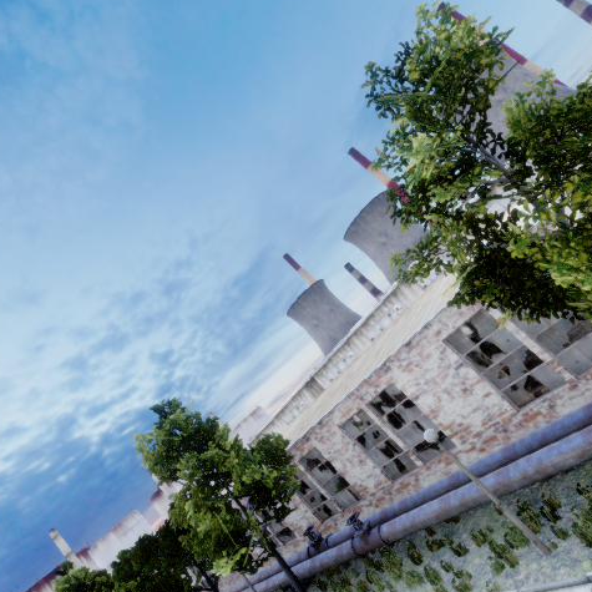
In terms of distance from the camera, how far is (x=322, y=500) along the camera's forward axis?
27.9 meters

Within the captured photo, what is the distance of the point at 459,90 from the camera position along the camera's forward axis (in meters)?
6.63

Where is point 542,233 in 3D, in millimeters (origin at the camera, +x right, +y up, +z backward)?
(6401, 1562, -10749)

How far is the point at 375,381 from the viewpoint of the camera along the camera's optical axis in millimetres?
15077

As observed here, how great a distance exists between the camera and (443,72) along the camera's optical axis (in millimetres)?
6524

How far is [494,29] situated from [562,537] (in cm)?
966

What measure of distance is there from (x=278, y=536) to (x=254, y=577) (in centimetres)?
241

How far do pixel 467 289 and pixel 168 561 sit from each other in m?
17.7

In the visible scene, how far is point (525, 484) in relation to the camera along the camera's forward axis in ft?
31.2

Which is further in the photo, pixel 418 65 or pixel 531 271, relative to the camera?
pixel 531 271

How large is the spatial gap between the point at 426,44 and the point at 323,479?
72.2 feet

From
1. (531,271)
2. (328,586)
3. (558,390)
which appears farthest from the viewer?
(328,586)

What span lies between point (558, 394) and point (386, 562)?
7.71 meters

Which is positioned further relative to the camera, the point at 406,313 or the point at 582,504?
the point at 406,313

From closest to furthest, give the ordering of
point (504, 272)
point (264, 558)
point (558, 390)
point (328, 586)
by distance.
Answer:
point (504, 272) → point (558, 390) → point (264, 558) → point (328, 586)

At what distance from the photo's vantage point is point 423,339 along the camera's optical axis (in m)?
13.5

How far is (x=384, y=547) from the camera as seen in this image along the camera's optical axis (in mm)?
13468

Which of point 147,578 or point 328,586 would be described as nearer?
point 328,586

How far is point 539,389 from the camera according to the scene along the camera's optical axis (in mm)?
15608

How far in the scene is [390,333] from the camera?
18536mm

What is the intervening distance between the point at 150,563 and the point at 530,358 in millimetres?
20683

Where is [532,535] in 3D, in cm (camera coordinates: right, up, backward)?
(510, -520, -850)

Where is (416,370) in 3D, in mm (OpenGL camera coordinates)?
(4204, -2681, -13973)
